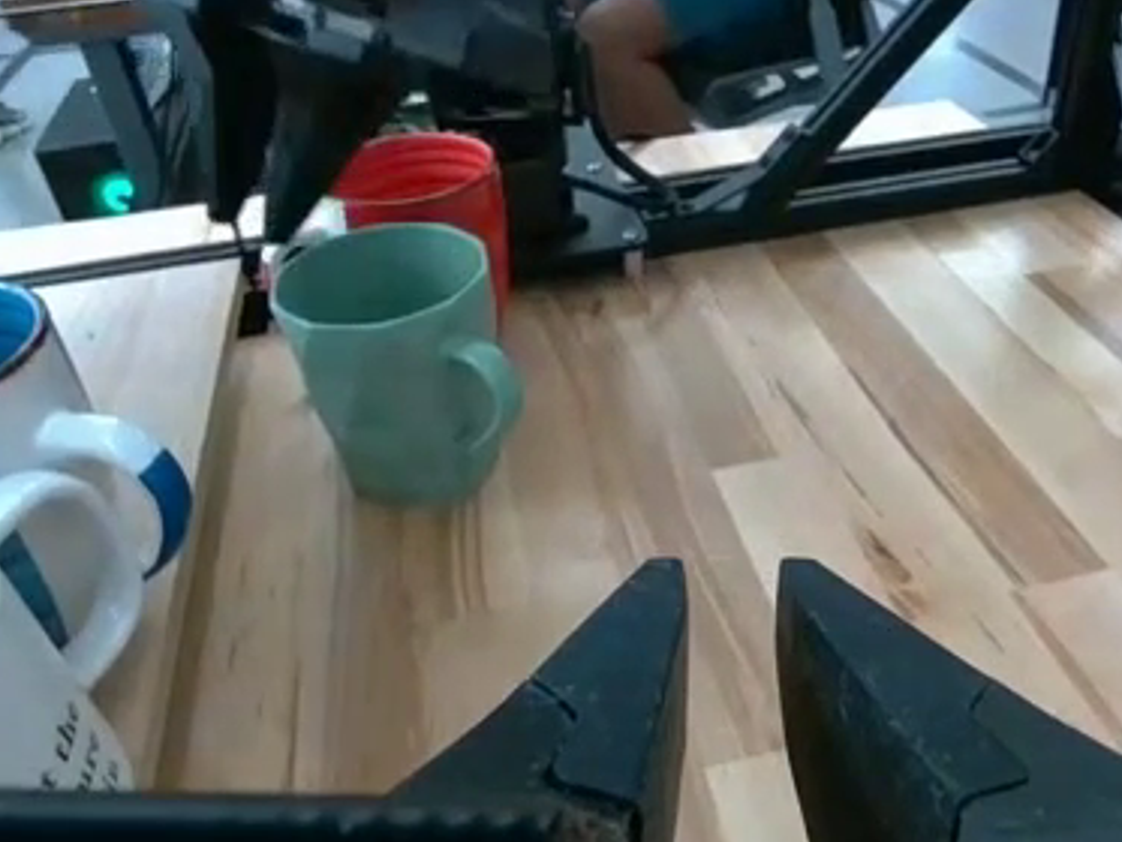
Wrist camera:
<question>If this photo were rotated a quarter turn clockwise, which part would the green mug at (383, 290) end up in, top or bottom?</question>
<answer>Top.</answer>
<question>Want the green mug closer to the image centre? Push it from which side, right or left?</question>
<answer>Left.</answer>
